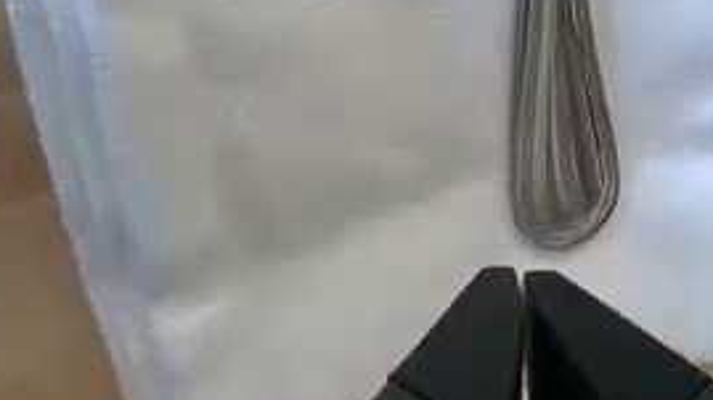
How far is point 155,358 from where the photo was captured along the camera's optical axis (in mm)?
140

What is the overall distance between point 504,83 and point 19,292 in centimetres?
8.3

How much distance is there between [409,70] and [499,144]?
0.080 ft

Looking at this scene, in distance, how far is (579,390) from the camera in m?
0.074

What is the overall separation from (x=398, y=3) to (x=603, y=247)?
7.0 cm

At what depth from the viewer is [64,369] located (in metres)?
0.138

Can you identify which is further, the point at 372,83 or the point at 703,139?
the point at 703,139

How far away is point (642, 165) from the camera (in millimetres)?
165

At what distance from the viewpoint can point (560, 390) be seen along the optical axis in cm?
8.0

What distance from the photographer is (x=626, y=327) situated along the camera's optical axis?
0.272 feet

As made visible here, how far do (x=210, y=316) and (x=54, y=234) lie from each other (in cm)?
2.7

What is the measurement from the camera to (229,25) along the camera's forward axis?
122 mm

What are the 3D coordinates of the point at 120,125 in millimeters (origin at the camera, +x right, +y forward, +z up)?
(-32, 122, 10)

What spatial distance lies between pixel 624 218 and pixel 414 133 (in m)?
0.054

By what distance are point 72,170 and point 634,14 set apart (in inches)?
3.87

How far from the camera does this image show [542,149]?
0.508 ft

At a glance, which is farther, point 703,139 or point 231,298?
point 703,139

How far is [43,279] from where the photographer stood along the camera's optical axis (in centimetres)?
13.1

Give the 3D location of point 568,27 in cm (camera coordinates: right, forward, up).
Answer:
(3.7, 14.7, 3.0)

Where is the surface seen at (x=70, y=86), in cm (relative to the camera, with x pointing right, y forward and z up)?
(-3.8, 11.8, 1.5)
